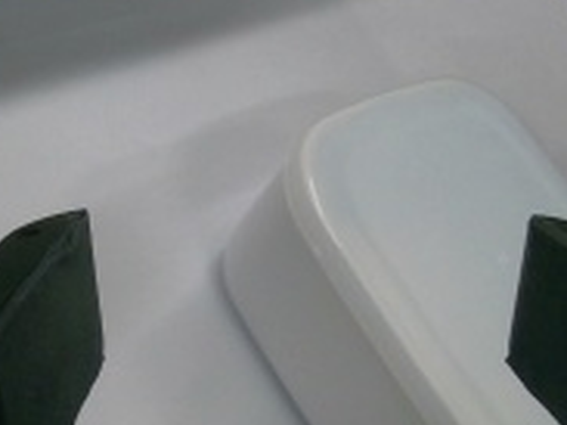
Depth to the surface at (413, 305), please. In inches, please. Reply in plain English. Looking through the camera, the surface at (413, 305) is about 6.7 in away.
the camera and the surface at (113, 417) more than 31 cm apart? No.
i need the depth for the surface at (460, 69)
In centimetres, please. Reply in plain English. From the viewpoint of this photo, the surface at (460, 69) is 37.5 cm away.
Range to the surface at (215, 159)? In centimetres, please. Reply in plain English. The camera is separated from the surface at (215, 159) by 25.2 cm.
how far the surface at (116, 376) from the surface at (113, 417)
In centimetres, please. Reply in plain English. The estimated distance from the surface at (113, 417) to the surface at (116, 376) is 1.2 cm.
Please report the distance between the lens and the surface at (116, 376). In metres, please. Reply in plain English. From the viewpoint of this photo, the surface at (116, 376) is 0.190 m away.
